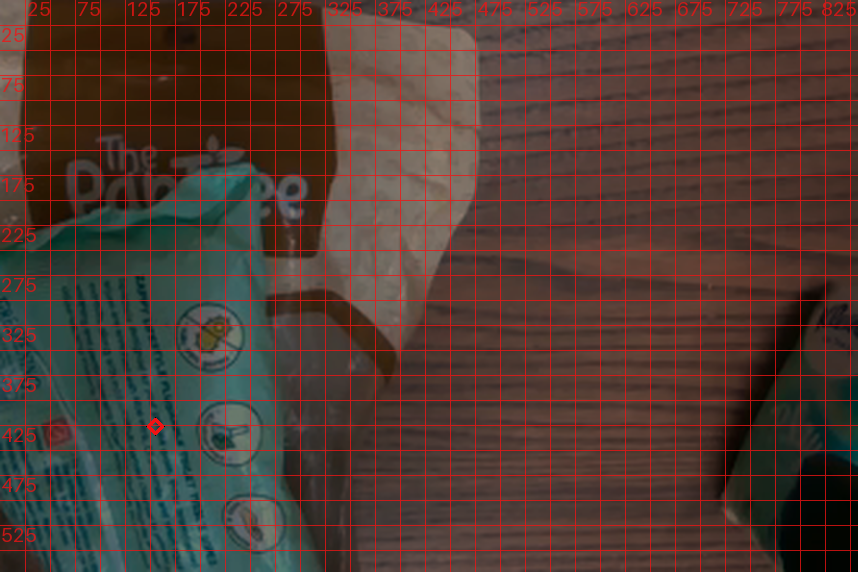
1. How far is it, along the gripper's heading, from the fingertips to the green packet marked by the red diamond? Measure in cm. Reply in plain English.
Roughly 5.3 centimetres ahead of the tips.
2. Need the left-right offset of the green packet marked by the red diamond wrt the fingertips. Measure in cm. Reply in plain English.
About 4.1 centimetres to the left.
